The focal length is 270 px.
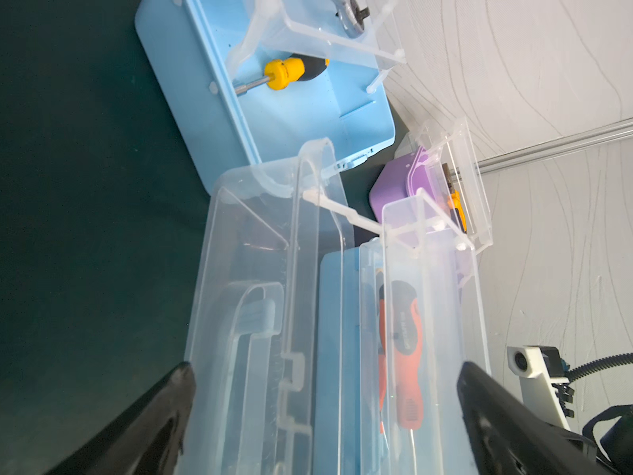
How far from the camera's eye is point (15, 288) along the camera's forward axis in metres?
0.128

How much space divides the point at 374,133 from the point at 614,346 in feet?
2.138

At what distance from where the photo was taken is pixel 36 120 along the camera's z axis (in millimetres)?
141

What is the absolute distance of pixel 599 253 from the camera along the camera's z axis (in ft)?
1.911

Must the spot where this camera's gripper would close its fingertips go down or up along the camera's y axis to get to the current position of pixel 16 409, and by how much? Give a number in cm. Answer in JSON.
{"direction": "down", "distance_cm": 2.3}

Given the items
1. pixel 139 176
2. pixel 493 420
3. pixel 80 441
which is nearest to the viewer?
pixel 493 420

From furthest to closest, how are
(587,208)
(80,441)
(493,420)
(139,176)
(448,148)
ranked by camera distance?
1. (587,208)
2. (448,148)
3. (139,176)
4. (80,441)
5. (493,420)

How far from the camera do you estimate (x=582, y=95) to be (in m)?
0.549

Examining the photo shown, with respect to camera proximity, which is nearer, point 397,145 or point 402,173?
point 402,173

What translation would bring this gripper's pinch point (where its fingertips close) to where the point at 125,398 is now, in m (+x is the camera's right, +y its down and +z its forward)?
(-0.110, 0.035, 0.057)

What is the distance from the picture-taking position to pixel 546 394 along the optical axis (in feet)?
0.972

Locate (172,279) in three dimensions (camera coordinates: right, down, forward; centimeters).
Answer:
(-9.5, 2.6, 18.0)

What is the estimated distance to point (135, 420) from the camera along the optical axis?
0.071 m

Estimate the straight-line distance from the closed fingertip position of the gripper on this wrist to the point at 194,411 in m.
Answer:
0.050

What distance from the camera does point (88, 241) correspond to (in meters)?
0.150

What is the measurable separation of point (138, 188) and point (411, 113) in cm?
63.5

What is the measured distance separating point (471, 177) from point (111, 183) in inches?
24.17

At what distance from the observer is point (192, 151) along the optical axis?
19.5cm

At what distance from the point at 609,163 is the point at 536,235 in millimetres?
225

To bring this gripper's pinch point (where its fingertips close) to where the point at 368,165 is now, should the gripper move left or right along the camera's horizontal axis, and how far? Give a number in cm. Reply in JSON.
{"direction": "right", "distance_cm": 8.4}

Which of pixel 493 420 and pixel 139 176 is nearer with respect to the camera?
pixel 493 420

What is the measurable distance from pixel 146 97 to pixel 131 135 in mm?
30

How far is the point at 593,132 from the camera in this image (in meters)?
0.634

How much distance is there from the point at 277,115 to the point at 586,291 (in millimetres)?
754

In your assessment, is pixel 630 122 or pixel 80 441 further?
pixel 630 122

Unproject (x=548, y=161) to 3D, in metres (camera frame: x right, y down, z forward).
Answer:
(0.648, -0.198, 0.709)

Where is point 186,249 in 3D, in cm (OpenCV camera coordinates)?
(-9.0, 0.8, 18.9)
